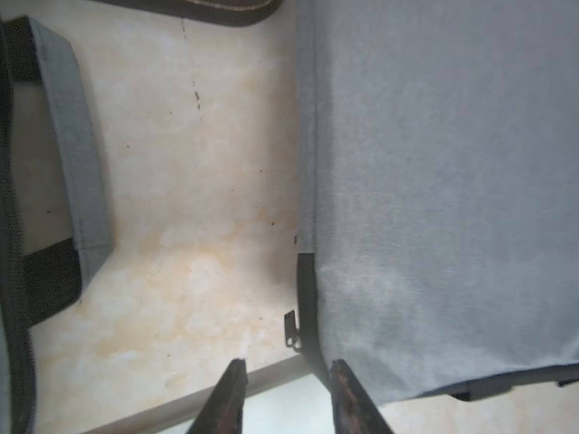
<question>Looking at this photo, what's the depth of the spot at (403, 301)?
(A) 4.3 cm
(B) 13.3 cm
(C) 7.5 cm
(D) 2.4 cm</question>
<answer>(B) 13.3 cm</answer>
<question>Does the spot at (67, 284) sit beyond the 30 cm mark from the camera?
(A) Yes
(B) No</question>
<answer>(B) No</answer>
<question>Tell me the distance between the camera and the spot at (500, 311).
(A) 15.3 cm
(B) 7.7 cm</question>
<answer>(A) 15.3 cm</answer>
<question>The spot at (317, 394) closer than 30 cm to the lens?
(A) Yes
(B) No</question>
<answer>(A) Yes</answer>
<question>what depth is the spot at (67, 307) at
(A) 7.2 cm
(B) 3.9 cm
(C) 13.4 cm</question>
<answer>(C) 13.4 cm</answer>
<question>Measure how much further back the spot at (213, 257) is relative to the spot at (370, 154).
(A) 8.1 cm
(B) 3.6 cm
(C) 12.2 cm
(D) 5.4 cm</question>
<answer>(B) 3.6 cm</answer>
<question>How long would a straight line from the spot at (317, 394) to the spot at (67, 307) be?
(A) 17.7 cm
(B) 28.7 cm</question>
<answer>(A) 17.7 cm</answer>
